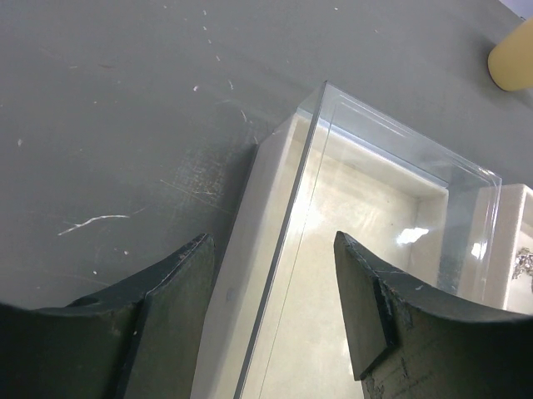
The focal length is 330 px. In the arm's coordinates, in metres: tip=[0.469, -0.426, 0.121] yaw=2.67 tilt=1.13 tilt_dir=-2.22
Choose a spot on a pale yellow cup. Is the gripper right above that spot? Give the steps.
Pale yellow cup: pixel (511, 57)
Spot straight below the gripper: (255, 246)
Offset right in the image ≈ 0.320 m
Offset up in the image ≈ 0.229 m
Image right, in the arm's axes = (cos(yaw), sin(yaw)) = (cos(2.67), sin(2.67)) = (-0.891, 0.454)
Image up, in the arm's axes = (-sin(yaw), cos(yaw)) = (-0.454, -0.891)
Move = offset right · image right + offset up · image up = 0.320 · (-0.891, 0.454) + 0.229 · (-0.454, -0.891) = (-0.389, -0.059) m
Target = tip + move = (0.469, -0.426) + (-0.389, -0.059) = (0.080, -0.485) m
Distance to move = √((-0.389)² + (-0.059)²) = 0.393 m
Lined up (within 0.02 m)? 0.393 ≥ 0.02, so no
